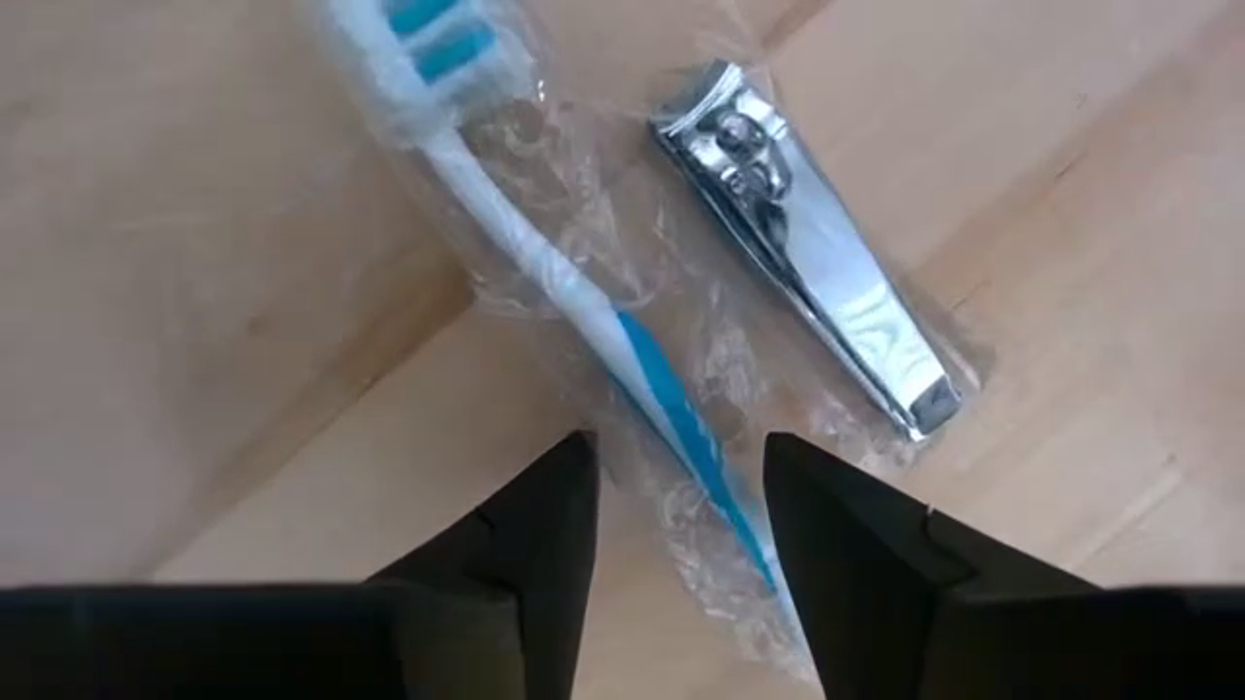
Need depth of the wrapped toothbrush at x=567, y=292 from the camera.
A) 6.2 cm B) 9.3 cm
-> B
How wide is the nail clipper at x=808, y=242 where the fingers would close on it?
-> 1.6 cm
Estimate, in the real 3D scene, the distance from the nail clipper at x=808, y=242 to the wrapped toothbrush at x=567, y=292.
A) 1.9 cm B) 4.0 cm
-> B
